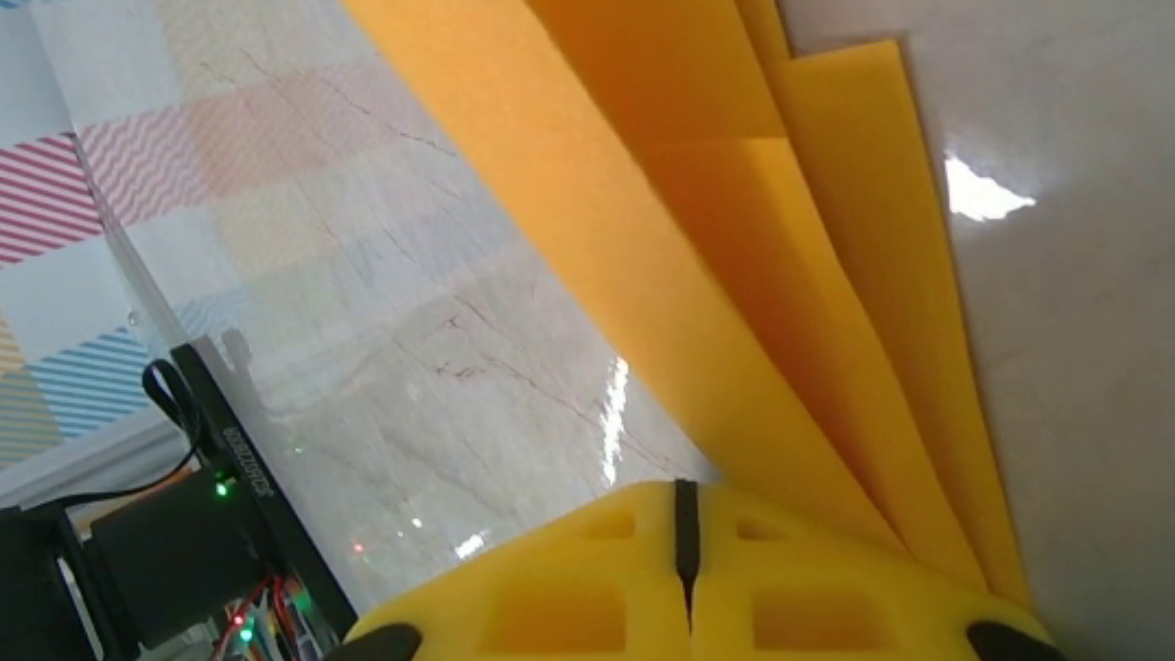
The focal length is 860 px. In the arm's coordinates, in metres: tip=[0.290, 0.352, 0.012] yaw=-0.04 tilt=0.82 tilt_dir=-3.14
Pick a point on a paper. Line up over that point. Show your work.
Paper: at (580, 51)
Spot straight below the gripper: (717, 512)
Offset right in the picture ≈ -0.010 m
Offset up in the picture ≈ 0.053 m
Picture right, in the arm's axes = (cos(yaw), sin(yaw)) = (cos(-0.04), sin(-0.04)) = (0.999, -0.040)
Picture up, in the arm's axes = (-sin(yaw), cos(yaw)) = (0.040, 0.999)
Move = offset right × picture right + offset up × picture up = -0.010 × (0.999, -0.040) + 0.053 × (0.040, 0.999) = (-0.008, 0.053) m
Target = tip + move = (0.290, 0.352) + (-0.008, 0.053) = (0.282, 0.405) m
Distance to move = √((-0.008)² + 0.053²) = 0.054 m
Lined up already (within 0.02 m)? 0.054 ≥ 0.02, so no
